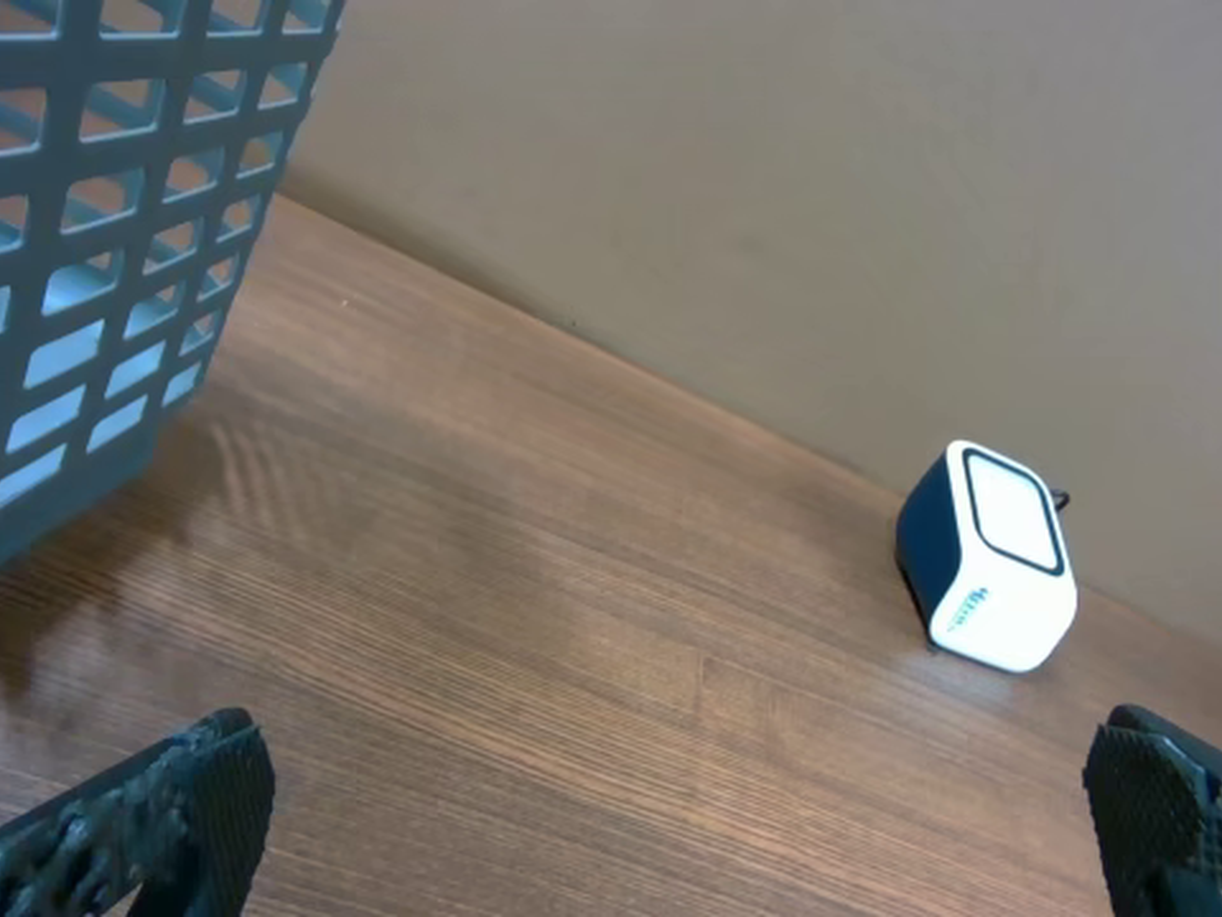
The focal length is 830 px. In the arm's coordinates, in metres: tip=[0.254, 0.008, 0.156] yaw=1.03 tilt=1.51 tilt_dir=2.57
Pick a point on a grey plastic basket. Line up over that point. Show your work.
Grey plastic basket: pixel (39, 72)
Going straight down, the gripper lands: below the picture
Error right in the picture ≈ -0.135 m
Error up in the picture ≈ 0.100 m
Picture right, in the arm's axes = (cos(yaw), sin(yaw)) = (cos(1.03), sin(1.03)) = (0.515, 0.857)
Picture up, in the arm's axes = (-sin(yaw), cos(yaw)) = (-0.857, 0.515)
Move = error right × picture right + error up × picture up = -0.135 × (0.515, 0.857) + 0.100 × (-0.857, 0.515) = (-0.155, -0.064) m
New position = tip + move = (0.254, 0.008) + (-0.155, -0.064) = (0.099, -0.056) m
Length of the move = √((-0.155)² + (-0.064)²) = 0.168 m
Lined up before the move (within 0.02 m)? 0.168 ≥ 0.02, so no
